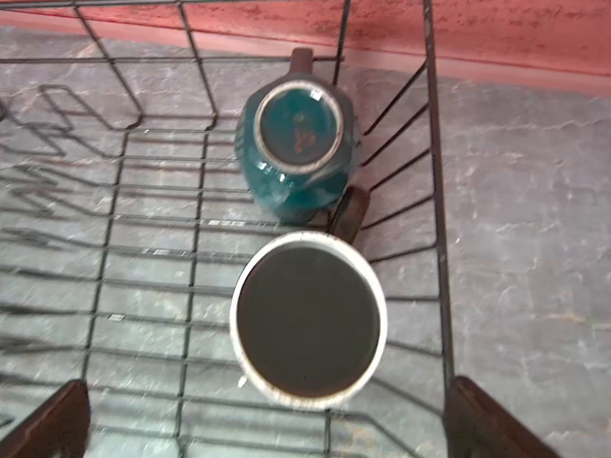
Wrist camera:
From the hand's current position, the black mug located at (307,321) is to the right.
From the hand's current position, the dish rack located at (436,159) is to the right.
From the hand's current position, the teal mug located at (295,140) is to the right.
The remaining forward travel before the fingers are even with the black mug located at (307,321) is 7.9 centimetres.
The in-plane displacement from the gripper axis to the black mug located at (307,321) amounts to 2.6 centimetres right and 5.3 centimetres down.
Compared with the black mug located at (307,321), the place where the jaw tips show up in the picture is lower.
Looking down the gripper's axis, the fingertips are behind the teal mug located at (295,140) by 12.3 centimetres.
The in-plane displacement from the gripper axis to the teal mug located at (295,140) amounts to 2.0 centimetres right and 2.3 centimetres up.
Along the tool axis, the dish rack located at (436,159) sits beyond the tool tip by 12.6 centimetres.
